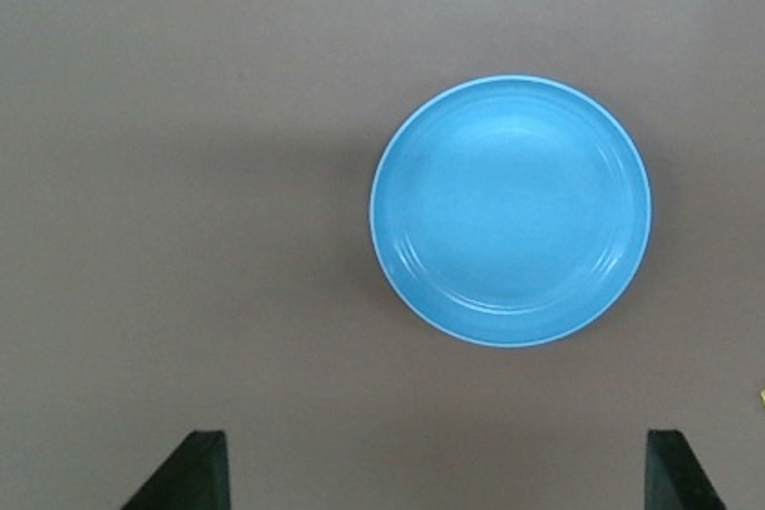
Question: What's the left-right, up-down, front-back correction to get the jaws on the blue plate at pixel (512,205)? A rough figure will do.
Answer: Right by 30mm, up by 11mm and forward by 357mm

